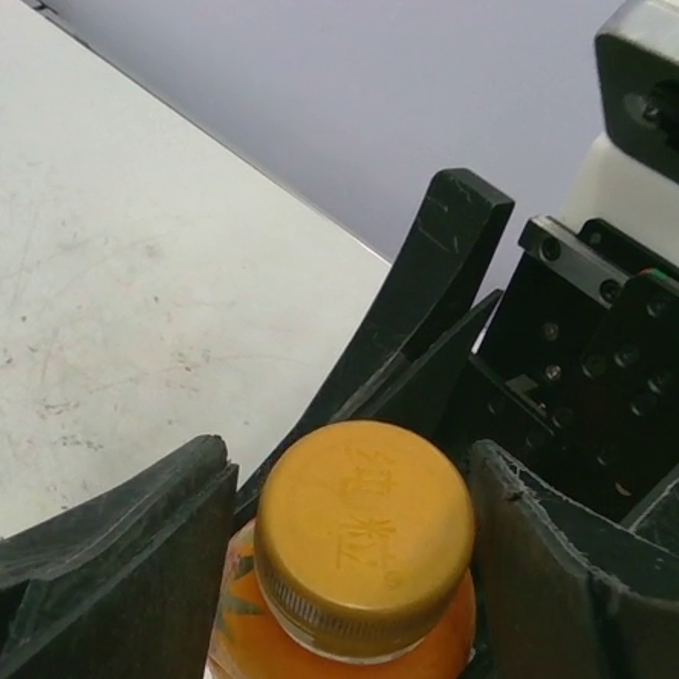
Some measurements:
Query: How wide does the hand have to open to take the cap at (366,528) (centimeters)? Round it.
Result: 4 cm
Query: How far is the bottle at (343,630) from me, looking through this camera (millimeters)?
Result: 108 mm
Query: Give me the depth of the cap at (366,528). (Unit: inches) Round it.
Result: 4 in
